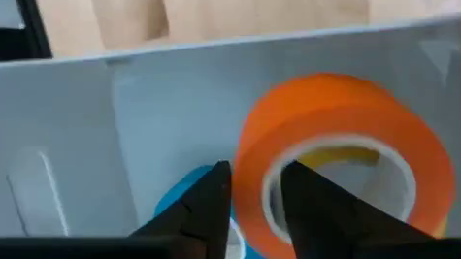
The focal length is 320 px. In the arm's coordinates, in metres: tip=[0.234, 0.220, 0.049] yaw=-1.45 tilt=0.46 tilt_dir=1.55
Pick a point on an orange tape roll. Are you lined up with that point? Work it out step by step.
Orange tape roll: pixel (339, 151)
Where the gripper would land: (255, 172)
Error right in the picture ≈ 0.026 m
Error up in the picture ≈ 0.010 m
Picture right, in the arm's axes = (cos(yaw), sin(yaw)) = (cos(-1.45), sin(-1.45)) = (0.121, -0.993)
Picture up, in the arm's axes = (-sin(yaw), cos(yaw)) = (0.993, 0.121)
Move = error right × picture right + error up × picture up = 0.026 × (0.121, -0.993) + 0.010 × (0.993, 0.121) = (0.013, -0.025) m
Goal = tip + move = (0.234, 0.220) + (0.013, -0.025) = (0.247, 0.195) m
Length of the move = √(0.013² + (-0.025)²) = 0.028 m
Lined up (within 0.02 m)? 0.028 ≥ 0.02, so no
